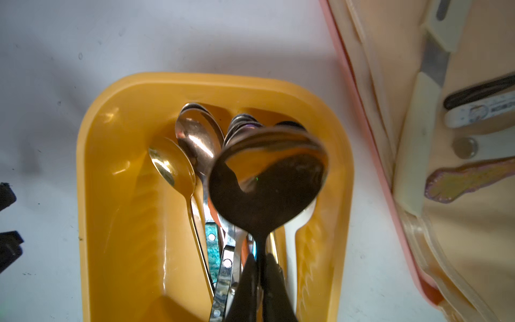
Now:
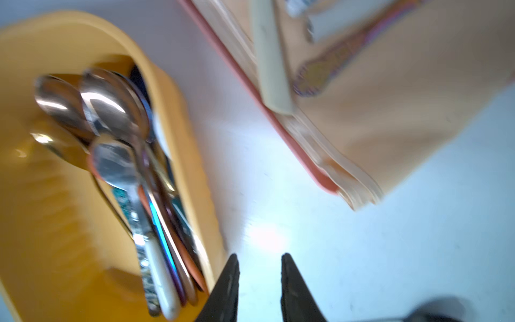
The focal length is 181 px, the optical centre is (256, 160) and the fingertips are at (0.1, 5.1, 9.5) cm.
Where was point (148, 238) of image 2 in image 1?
[234, 292]
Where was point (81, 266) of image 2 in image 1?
[146, 289]
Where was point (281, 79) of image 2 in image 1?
[422, 183]
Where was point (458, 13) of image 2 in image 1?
out of view
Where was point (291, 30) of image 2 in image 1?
[441, 138]
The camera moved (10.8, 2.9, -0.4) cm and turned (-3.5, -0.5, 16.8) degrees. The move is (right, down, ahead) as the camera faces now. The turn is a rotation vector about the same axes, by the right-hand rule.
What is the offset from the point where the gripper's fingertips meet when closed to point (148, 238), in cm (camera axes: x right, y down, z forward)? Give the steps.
In image 1: (234, 292)
Lens distortion: small
Without the rotation = (234, 292) rotated by (3.5, 0.5, -16.8) degrees = (272, 276)
Shift in x = 272 - 148 = 124 px
Pixels from centre = 272 - 256 = 16 px
Depth = (focal length · move right - pixels from centre · move ahead) / shift = (181 · 10.8 - 16 · (-0.4)) / 124 = (1954.8 - (-6.4)) / 124 = 1961.2 / 124 = 15.8 cm
Right of the camera ≈ -9.4 cm
Down from the camera ≈ 6.4 cm
Offset = (right, down, depth) - fingertips = (-9.4, 6.4, 15.8) - (0.1, 5.1, 9.5) = (-9.5, 1.3, 6.3) cm
Would the fingertips close on that exact spot? no
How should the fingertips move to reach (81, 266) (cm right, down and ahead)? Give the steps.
In image 1: (146, 289)
Lens distortion: small
Without the rotation = (146, 289) rotated by (3.5, 0.5, -16.8) degrees = (191, 297)
Shift in x = 191 - 81 = 110 px
Pixels from centre = 191 - 256 = -65 px
Depth = (focal length · move right - pixels from centre · move ahead) / shift = (181 · 10.8 - (-65) · (-0.4)) / 110 = (1954.8 - 26) / 110 = 1928.8 / 110 = 17.5 cm
Right of the camera ≈ -17.0 cm
Down from the camera ≈ 9.7 cm
Offset = (right, down, depth) - fingertips = (-17.0, 9.7, 17.5) - (0.1, 5.1, 9.5) = (-17.1, 4.6, 8.0) cm
Would the fingertips close on that exact spot? no
